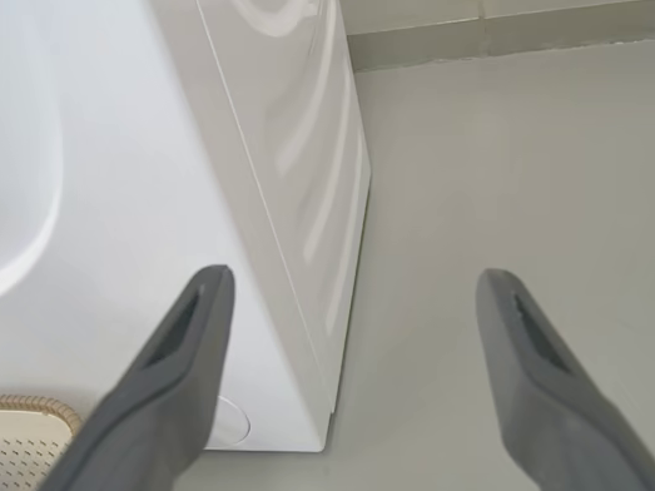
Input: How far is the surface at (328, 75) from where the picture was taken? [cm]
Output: The camera is 60 centimetres from the surface at (328, 75).
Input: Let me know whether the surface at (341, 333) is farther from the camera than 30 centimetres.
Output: yep
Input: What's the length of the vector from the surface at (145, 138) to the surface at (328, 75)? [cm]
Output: Looks like 31 centimetres.
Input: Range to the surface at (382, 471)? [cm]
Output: Roughly 54 centimetres.
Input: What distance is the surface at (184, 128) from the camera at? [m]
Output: The surface at (184, 128) sits about 0.32 metres away.
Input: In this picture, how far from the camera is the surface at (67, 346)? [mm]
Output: The camera is 476 millimetres from the surface at (67, 346).
